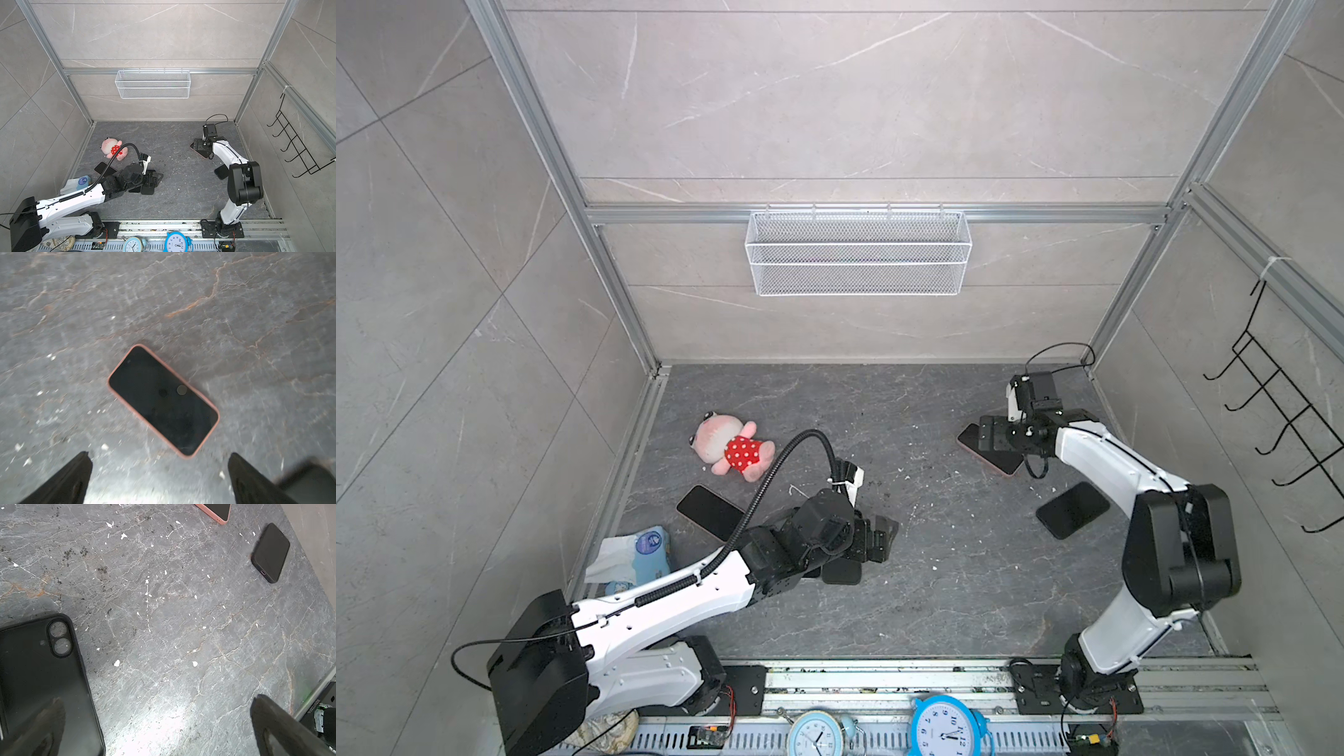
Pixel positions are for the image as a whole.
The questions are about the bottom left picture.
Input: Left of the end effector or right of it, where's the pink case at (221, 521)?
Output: right
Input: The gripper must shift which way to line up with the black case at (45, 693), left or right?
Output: left
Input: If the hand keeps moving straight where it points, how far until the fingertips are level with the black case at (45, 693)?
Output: 7 cm
